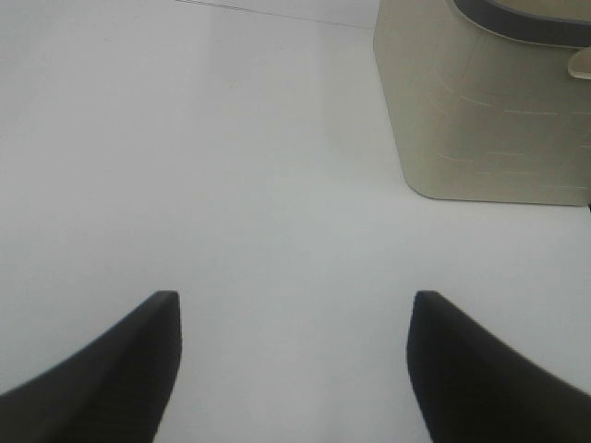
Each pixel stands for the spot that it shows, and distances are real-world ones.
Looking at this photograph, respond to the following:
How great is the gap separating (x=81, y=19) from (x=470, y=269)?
59.0 centimetres

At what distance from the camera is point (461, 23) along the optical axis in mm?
359

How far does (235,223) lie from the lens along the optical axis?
448mm

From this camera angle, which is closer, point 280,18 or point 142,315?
point 142,315

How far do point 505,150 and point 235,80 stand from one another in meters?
0.333

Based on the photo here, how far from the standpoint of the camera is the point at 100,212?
44.0cm

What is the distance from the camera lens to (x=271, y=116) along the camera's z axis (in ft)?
1.816

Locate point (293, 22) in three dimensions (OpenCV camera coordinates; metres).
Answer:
(-0.004, -0.272, 0.691)

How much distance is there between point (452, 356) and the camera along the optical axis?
95mm

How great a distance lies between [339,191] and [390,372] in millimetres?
192

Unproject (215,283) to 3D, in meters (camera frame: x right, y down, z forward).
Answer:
(-0.070, 0.069, 0.405)

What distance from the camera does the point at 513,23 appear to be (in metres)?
0.333

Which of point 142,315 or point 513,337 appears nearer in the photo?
point 142,315

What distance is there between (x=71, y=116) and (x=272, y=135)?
0.224 metres

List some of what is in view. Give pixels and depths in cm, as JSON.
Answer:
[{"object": "beige container", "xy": [480, 121], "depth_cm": 40.4}]

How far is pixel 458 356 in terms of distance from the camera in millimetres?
92

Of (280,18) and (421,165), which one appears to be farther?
(280,18)

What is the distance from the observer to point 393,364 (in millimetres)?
375
